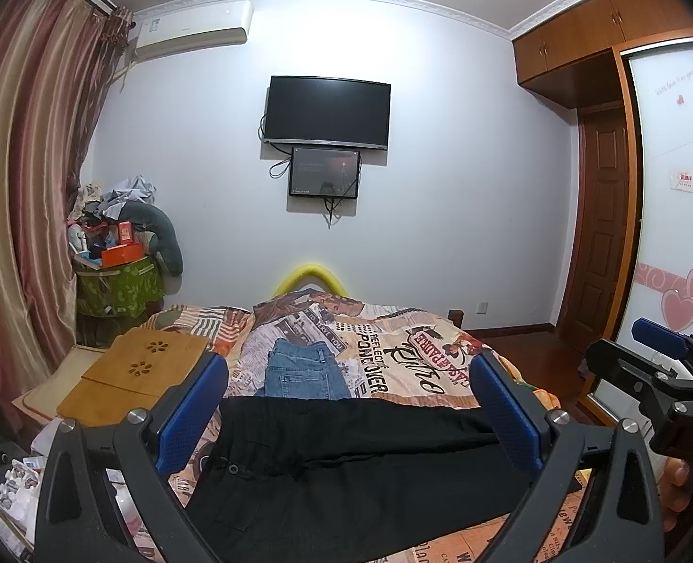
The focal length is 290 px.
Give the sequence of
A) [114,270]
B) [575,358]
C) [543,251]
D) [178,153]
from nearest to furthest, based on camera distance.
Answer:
[114,270] < [178,153] < [575,358] < [543,251]

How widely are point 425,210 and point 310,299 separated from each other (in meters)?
1.107

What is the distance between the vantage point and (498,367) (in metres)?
0.096

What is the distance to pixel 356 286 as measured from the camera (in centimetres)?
186.8

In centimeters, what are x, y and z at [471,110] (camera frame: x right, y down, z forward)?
(86.2, -117.6, 162.3)

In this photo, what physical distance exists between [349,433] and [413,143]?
169.8cm

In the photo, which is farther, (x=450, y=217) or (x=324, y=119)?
(x=450, y=217)

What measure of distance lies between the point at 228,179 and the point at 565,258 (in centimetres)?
270.7

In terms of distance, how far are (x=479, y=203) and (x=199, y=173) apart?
1.846m

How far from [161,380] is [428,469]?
26.92 inches

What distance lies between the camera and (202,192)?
1569mm

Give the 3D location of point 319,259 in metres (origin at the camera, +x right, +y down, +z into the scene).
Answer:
(-0.169, -0.134, 1.786)

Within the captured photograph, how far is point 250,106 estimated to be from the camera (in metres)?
1.467

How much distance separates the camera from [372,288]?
1.884 meters

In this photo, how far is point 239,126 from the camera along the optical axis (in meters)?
1.494

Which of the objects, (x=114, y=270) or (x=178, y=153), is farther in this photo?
(x=178, y=153)

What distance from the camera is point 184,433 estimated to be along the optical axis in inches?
3.00

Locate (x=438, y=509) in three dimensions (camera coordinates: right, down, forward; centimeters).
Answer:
(12.3, 31.1, 29.0)

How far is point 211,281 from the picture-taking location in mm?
1726

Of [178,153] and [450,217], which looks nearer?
[178,153]

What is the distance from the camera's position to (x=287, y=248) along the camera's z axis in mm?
1742

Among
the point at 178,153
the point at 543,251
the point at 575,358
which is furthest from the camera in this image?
the point at 543,251

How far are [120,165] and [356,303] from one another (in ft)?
5.983
